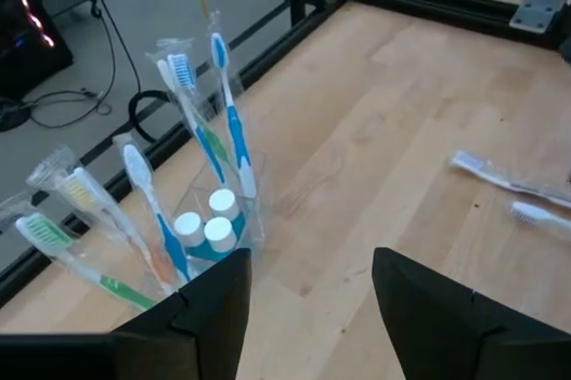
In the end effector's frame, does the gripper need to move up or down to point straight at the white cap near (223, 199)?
down
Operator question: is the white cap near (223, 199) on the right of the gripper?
no
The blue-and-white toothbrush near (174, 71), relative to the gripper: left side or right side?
left
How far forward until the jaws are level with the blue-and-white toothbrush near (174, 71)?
19.7 cm
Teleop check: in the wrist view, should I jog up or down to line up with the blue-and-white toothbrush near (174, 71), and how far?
5.5 cm up
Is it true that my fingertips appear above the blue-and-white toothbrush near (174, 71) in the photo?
no
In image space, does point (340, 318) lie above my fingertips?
no
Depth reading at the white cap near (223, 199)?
29.6 cm
